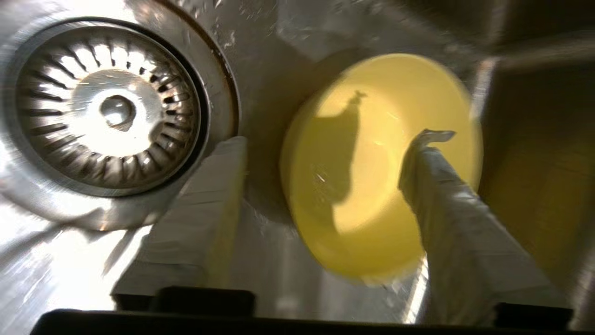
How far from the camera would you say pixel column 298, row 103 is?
0.232m
